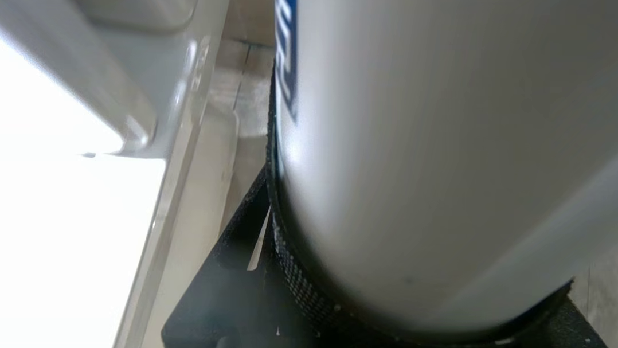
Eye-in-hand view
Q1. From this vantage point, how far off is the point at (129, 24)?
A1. Approximately 24.7cm

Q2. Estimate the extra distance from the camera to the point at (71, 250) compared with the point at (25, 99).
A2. Approximately 6.6cm

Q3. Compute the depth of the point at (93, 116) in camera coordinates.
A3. Approximately 19.2cm

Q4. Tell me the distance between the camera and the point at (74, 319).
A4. Approximately 24.4cm

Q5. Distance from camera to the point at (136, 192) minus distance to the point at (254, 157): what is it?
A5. Approximately -43.0cm

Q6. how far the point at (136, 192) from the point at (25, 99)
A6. Approximately 8.9cm

